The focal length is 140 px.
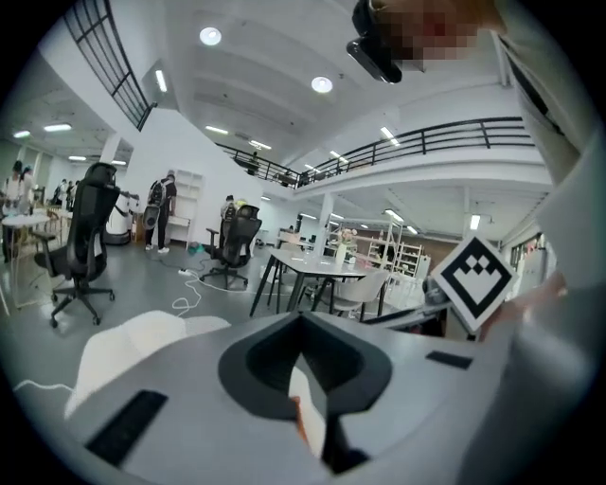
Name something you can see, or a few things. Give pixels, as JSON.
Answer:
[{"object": "seat", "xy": [133, 347]}]

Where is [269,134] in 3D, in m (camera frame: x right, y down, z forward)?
(-1.700, -5.630, 6.347)

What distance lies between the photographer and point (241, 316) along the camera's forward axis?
49.81 inches

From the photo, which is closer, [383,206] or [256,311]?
[256,311]

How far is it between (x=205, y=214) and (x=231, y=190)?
94.0cm

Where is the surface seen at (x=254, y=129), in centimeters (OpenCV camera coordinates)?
(-242.9, -578.1, 596.8)

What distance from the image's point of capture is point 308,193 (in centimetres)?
510.5

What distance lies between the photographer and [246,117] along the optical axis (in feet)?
17.038

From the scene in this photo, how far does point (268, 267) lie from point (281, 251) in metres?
0.190

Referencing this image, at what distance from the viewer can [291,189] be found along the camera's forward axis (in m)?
6.026

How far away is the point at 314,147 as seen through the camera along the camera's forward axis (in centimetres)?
546.5

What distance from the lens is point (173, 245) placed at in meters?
2.806

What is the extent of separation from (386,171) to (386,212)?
1.911 metres

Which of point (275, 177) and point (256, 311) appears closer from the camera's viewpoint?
point (256, 311)

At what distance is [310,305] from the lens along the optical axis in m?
1.839

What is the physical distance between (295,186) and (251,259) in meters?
4.317

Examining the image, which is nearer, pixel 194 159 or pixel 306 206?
pixel 194 159

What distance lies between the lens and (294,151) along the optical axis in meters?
6.926
